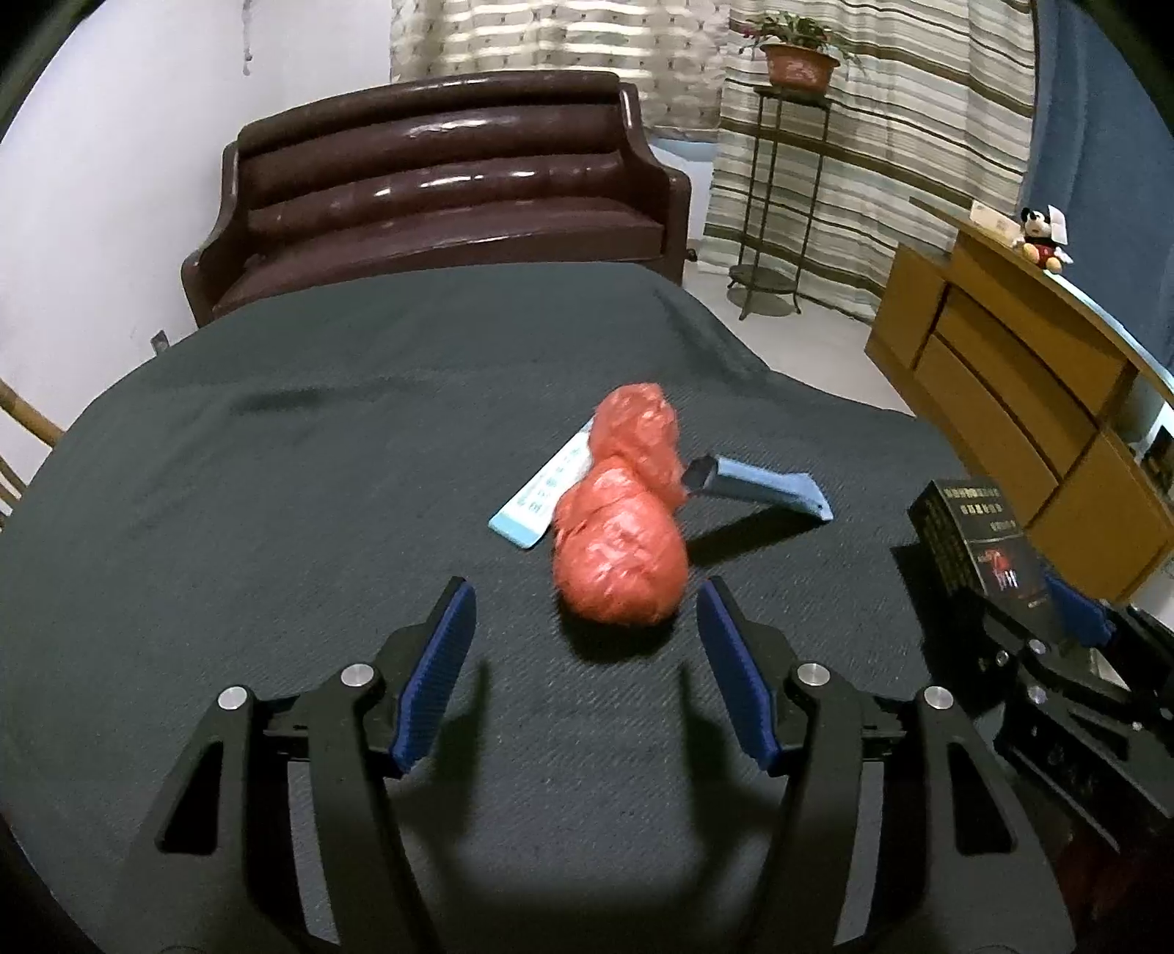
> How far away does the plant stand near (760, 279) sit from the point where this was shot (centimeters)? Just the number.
163
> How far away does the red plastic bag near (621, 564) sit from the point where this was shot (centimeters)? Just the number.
13
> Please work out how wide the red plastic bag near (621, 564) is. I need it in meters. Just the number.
0.04
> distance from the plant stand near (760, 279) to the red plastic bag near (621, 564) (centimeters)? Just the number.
184
